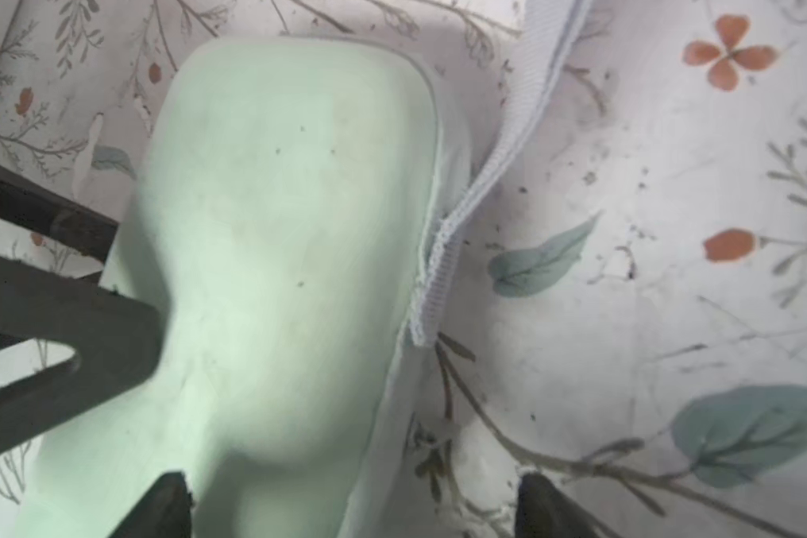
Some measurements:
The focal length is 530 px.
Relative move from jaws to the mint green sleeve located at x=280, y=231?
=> 1.5 cm to the left, 3.5 cm up, 3.1 cm forward
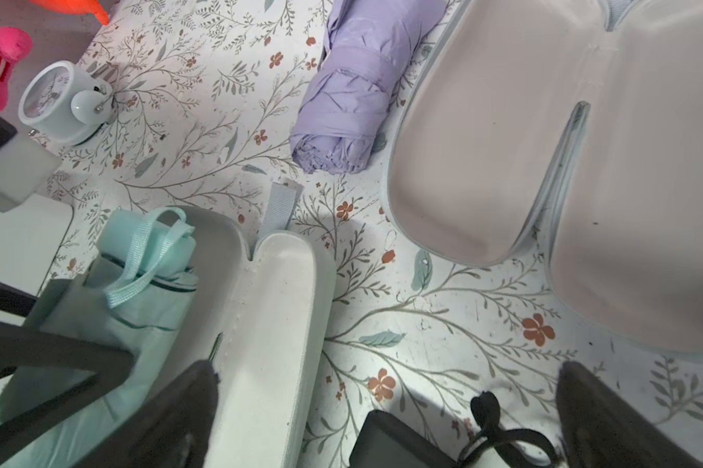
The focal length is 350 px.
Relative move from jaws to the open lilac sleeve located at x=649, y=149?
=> 13.8 cm to the right, 2.0 cm up, 11.3 cm forward
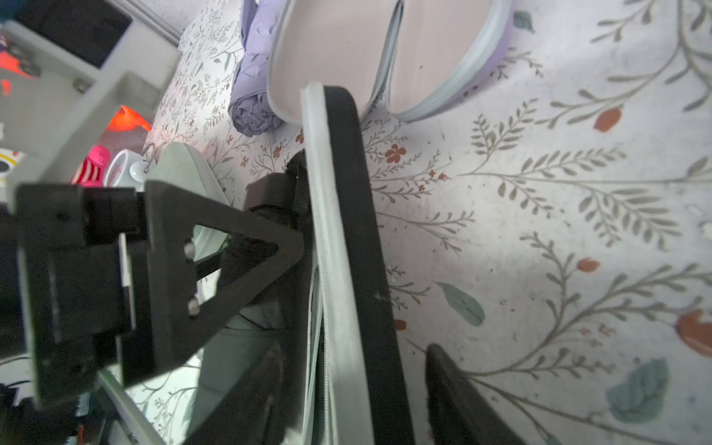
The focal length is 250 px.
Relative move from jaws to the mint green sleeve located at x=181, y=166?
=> 19.6 cm to the left, 1.1 cm up, 21.2 cm forward
